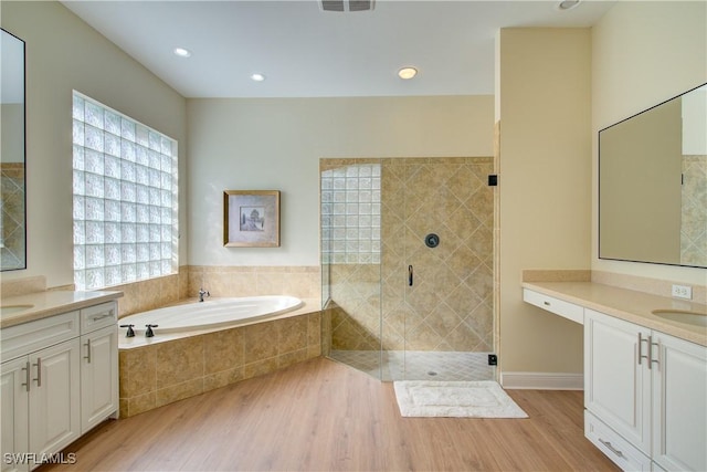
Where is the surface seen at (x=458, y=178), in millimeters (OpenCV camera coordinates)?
(1127, -614, 3475)

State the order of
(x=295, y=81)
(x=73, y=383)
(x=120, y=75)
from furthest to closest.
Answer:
(x=295, y=81) > (x=120, y=75) > (x=73, y=383)

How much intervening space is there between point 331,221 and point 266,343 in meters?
1.37

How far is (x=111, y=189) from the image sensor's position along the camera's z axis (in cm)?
279

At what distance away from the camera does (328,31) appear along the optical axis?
2.47m

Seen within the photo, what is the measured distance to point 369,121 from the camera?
370cm

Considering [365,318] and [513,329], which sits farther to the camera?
[365,318]

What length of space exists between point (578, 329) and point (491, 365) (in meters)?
0.72

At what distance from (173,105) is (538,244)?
3860 millimetres

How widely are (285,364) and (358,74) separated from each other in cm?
280

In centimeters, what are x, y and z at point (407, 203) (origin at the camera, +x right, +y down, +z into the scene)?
(57, -34, 347)

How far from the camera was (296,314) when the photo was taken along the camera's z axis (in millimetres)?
3031

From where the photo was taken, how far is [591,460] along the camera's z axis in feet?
5.75

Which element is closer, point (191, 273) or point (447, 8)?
point (447, 8)

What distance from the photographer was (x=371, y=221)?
11.2 feet

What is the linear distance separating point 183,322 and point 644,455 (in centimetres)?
337

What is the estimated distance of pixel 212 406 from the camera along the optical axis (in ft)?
7.50

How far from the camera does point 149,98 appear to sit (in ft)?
10.4

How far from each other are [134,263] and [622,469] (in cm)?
380

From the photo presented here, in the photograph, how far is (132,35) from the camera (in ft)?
8.43

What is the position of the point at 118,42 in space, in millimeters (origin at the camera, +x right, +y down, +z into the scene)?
(-1925, -1586, 2668)

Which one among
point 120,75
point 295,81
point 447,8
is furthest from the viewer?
point 295,81

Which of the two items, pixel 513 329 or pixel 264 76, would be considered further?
pixel 264 76
